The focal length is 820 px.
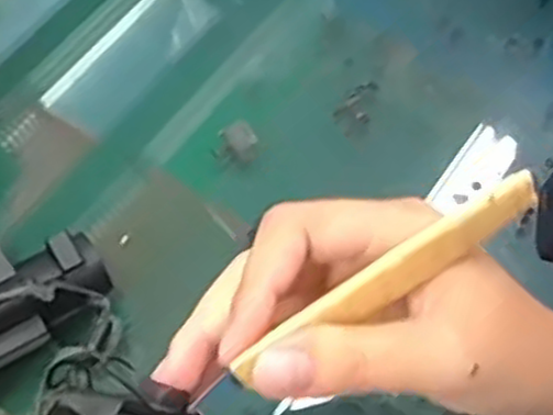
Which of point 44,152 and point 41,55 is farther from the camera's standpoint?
point 41,55

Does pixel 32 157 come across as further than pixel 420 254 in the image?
Yes

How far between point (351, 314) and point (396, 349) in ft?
0.054

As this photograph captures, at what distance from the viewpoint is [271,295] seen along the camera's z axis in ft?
0.741

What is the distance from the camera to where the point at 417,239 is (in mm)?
225

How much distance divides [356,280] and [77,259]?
0.521ft

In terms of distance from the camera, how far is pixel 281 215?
0.232 metres

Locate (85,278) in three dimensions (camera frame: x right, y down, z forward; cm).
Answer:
(-7.9, 3.0, 34.9)

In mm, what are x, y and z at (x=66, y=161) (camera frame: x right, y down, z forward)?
(-199, -43, 803)

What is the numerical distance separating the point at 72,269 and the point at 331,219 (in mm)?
152

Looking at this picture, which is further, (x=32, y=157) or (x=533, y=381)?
(x=32, y=157)

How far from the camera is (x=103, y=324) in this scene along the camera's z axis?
351 mm

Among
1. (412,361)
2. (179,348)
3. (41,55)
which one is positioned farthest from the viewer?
(41,55)

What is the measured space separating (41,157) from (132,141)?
9.9cm

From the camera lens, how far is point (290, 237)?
227 mm

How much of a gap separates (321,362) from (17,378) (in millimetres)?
206

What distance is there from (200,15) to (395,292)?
2.268 feet

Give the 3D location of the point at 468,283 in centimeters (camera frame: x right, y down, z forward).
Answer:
(5.6, 2.2, 23.4)

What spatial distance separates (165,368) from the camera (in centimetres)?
23.9

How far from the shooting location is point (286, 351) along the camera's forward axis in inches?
8.51

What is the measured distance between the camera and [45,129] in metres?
0.799

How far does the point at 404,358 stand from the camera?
0.713 feet

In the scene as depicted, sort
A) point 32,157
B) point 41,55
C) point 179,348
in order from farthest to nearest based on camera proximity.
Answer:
point 41,55, point 32,157, point 179,348
